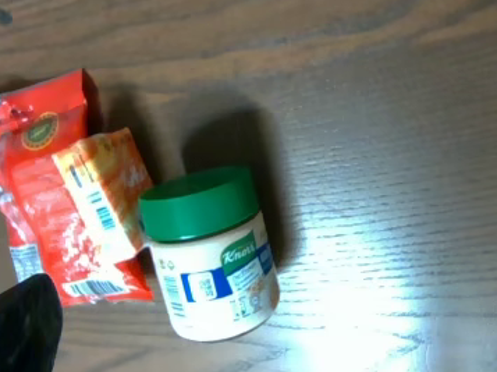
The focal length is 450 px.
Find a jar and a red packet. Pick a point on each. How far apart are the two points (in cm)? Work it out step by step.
Jar: at (201, 211), depth ≈ 23.1 cm
Red packet: at (24, 124), depth ≈ 30.8 cm
Gap across the image ≈ 14.2 cm
Depth gap = 30.8 - 23.1 = 7.7 cm
Straight-line distance = sqrt(gap across the image^2 + depth gap^2) = sqrt(14.2^2 + 7.7^2) = 16.2 cm
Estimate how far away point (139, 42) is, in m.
0.289
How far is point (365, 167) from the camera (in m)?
0.264
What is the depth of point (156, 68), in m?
0.289
